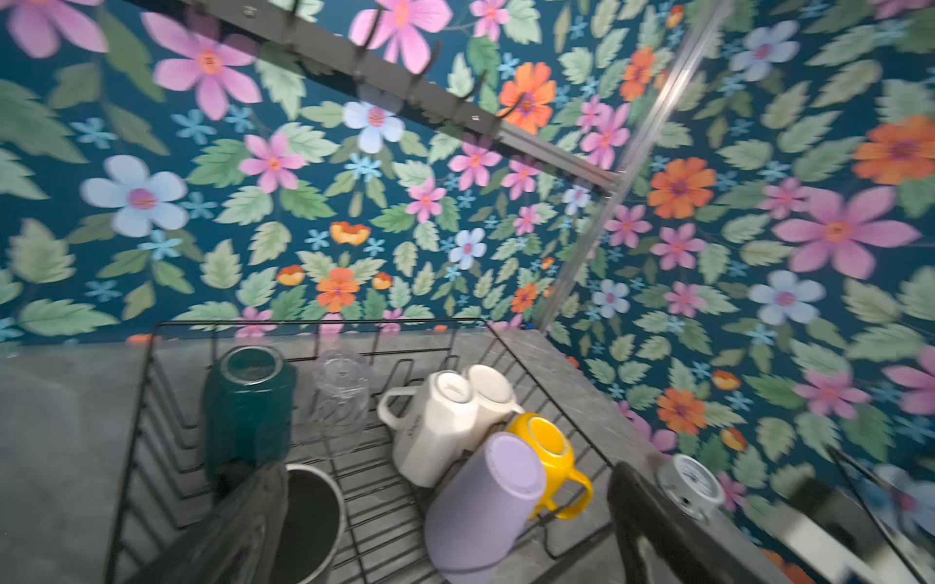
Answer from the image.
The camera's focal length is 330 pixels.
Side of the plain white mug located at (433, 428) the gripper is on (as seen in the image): right
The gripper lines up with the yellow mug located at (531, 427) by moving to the right.
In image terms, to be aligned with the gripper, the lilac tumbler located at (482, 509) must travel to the left.
